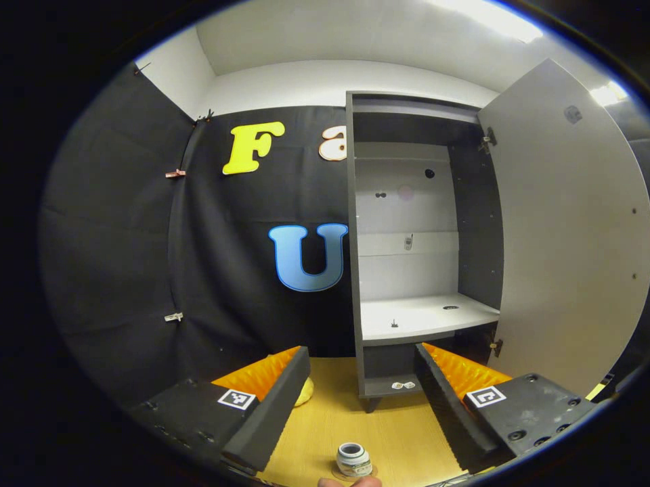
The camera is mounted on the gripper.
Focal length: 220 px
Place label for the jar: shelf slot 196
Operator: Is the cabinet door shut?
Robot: No, the cabinet door is wide open.
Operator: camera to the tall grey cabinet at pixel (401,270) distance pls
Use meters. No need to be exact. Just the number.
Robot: 0.67
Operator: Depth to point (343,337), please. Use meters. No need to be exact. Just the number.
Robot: 0.84
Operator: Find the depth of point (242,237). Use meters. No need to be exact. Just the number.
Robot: 0.87
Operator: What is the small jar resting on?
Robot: The small jar is on the light wooden surface.
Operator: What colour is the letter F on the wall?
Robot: The letter F is yellow.
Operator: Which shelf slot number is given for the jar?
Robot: Slot 196
